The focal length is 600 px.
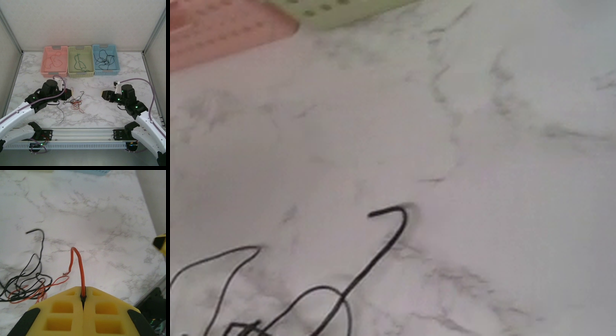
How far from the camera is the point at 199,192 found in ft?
1.47

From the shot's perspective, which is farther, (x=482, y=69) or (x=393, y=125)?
(x=393, y=125)

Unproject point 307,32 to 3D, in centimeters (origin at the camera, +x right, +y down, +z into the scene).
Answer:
(-6.1, -9.4, 43.4)

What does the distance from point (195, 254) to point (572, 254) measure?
27.4 centimetres

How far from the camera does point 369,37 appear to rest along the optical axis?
39.0 cm

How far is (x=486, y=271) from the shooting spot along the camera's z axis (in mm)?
275

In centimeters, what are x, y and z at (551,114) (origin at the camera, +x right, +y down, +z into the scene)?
(7.2, -2.3, 28.7)

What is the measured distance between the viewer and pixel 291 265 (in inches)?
13.91

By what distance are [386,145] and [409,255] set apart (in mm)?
71

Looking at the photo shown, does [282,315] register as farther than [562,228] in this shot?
Yes

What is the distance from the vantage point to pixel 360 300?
31.2cm

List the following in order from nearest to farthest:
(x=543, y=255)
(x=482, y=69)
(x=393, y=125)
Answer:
(x=543, y=255) → (x=482, y=69) → (x=393, y=125)

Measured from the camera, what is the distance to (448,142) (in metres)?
0.32

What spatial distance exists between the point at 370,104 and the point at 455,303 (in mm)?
140

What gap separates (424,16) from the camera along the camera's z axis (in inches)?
14.41

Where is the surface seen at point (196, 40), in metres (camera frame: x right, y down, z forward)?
(-0.152, -0.098, 0.463)

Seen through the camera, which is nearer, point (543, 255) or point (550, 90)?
point (543, 255)

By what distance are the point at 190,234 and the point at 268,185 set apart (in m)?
0.08

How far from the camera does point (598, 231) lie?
0.25 metres

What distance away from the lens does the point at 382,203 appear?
32.9 centimetres

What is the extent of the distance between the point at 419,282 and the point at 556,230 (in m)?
0.07

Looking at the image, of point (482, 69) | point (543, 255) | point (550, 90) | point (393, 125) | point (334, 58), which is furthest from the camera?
point (334, 58)

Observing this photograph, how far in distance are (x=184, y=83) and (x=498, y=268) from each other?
14.33 inches
